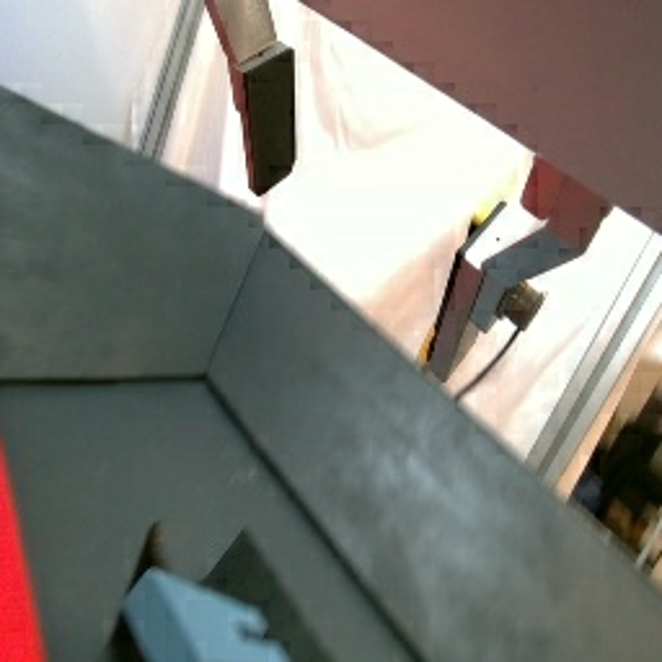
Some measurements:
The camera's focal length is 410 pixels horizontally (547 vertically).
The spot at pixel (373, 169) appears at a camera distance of 26.5 inches.
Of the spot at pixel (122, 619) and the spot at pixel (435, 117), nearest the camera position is the spot at pixel (122, 619).
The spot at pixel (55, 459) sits 12.9 inches from the camera.
